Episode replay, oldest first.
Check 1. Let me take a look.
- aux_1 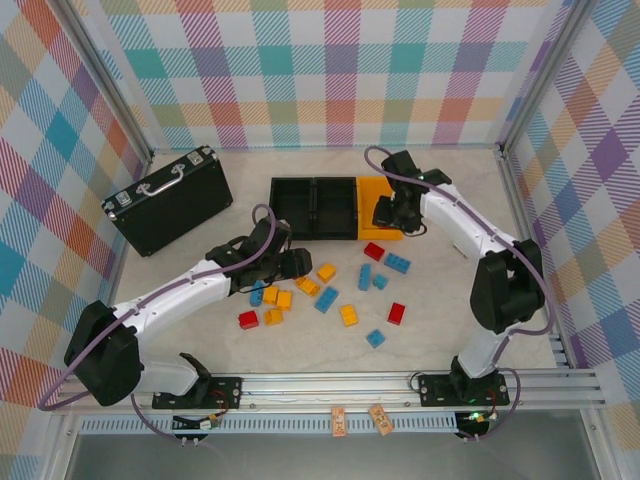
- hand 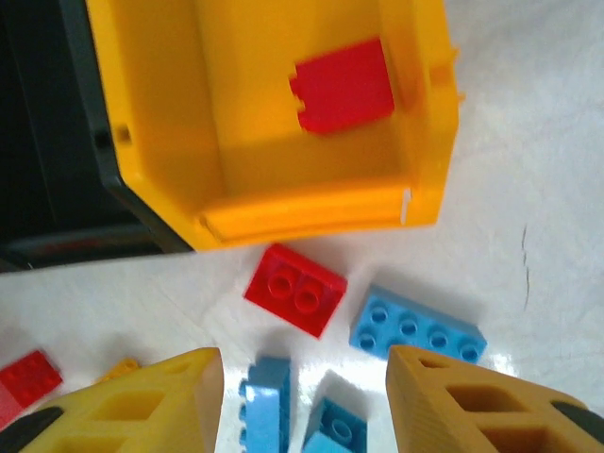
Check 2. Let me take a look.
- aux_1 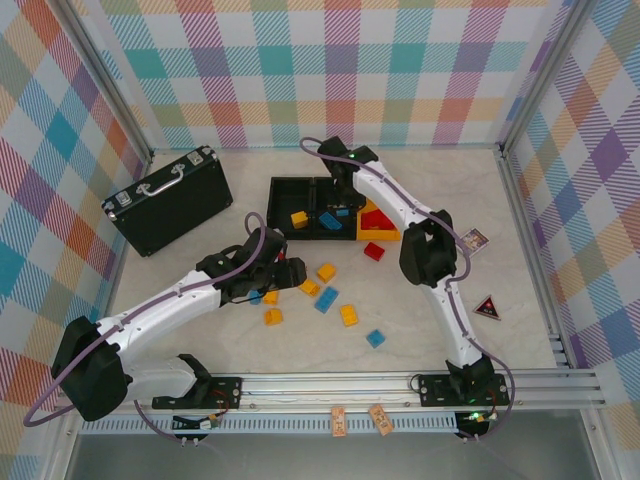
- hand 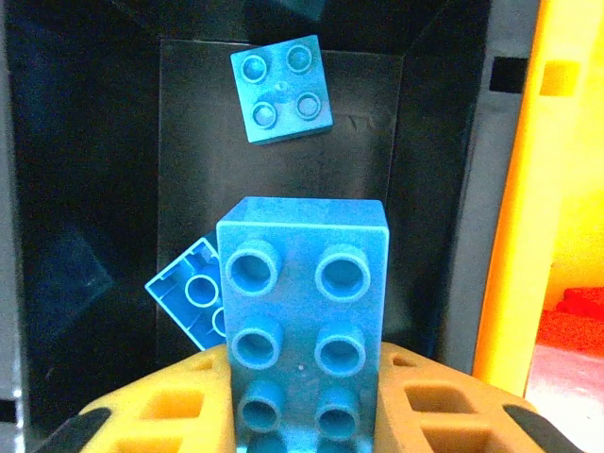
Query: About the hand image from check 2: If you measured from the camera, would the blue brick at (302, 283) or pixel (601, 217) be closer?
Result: blue brick at (302, 283)
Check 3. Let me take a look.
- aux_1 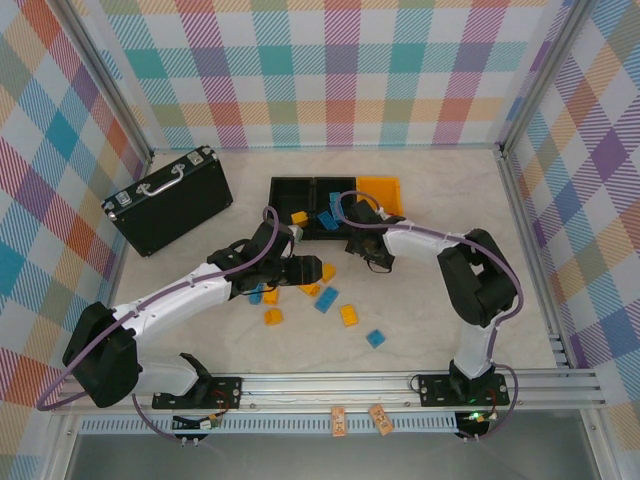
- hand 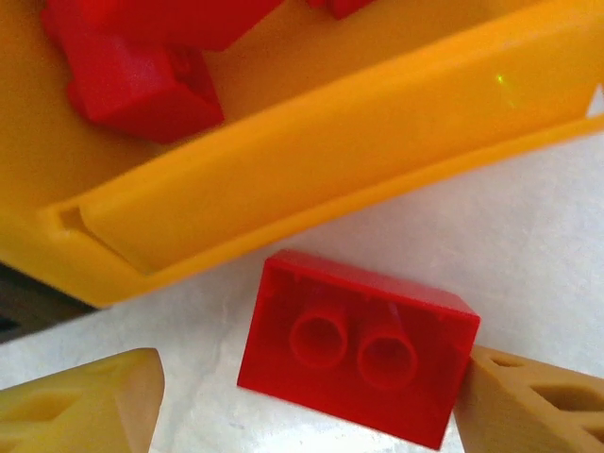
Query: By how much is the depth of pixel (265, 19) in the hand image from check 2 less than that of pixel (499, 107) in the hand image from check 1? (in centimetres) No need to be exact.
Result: 6
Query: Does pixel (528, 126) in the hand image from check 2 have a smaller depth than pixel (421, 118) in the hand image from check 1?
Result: yes
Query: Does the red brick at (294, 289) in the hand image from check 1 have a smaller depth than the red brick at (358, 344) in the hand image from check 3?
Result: no
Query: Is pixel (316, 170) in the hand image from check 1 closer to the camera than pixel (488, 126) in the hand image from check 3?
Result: no
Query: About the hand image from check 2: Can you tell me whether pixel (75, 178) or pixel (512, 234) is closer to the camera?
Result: pixel (512, 234)
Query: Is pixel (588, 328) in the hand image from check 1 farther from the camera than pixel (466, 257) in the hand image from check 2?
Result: yes
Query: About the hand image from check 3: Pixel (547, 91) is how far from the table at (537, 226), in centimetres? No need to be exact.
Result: 5
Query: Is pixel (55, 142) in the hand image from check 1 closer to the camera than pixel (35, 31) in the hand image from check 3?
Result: no
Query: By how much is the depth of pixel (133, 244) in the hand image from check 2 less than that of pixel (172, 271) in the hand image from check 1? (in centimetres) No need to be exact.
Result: 9
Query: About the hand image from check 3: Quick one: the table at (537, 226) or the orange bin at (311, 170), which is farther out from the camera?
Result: table
